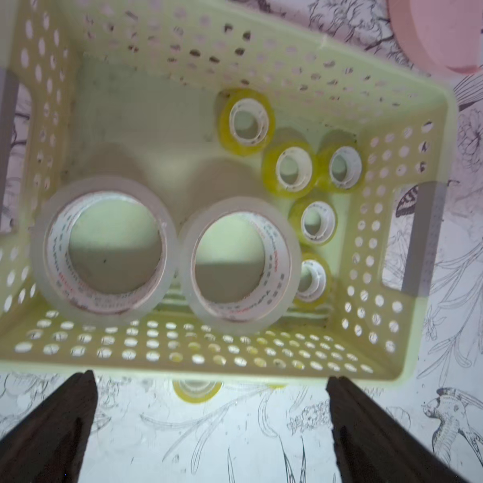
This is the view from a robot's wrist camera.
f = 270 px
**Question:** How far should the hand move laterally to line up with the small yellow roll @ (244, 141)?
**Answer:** right 2.8 cm

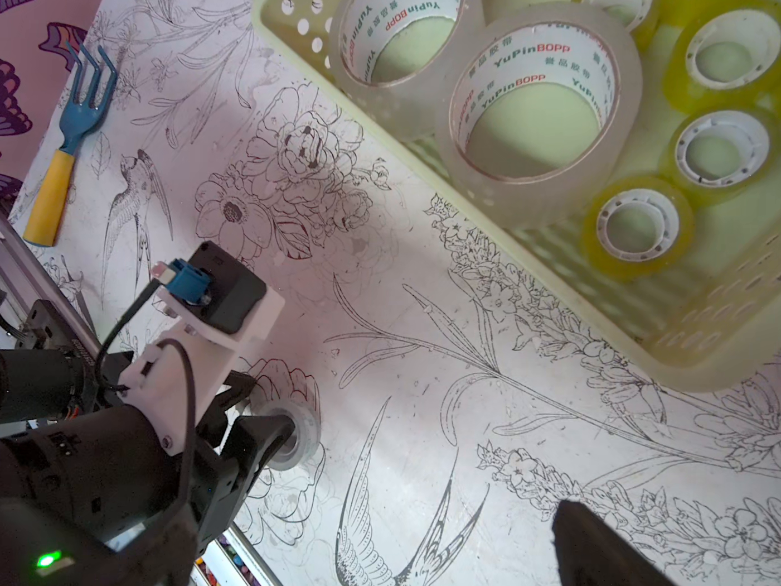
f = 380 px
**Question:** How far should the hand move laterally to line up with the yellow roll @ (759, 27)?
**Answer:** right 18.7 cm

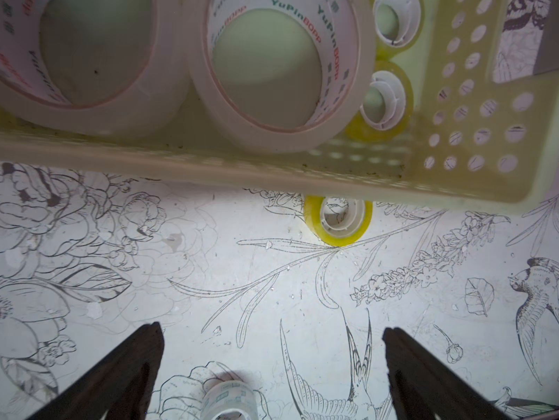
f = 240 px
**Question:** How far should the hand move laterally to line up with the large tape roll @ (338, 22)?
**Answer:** right 3.6 cm

